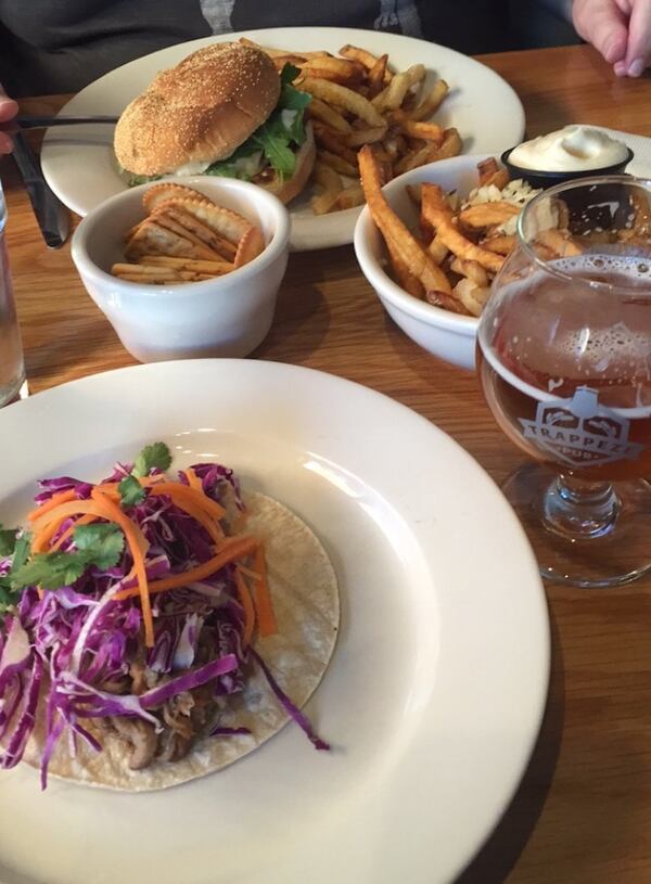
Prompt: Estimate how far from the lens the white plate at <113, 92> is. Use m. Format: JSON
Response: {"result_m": 0.864}

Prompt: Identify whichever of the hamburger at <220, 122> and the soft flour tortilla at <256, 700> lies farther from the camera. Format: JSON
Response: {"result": "hamburger"}

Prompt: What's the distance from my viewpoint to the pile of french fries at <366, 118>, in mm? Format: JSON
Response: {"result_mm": 792}

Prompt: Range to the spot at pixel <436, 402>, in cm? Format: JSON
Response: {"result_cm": 65.0}

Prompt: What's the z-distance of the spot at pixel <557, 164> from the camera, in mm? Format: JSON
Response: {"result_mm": 657}

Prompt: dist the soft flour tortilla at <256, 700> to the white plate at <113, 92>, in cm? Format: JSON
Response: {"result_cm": 48.2}

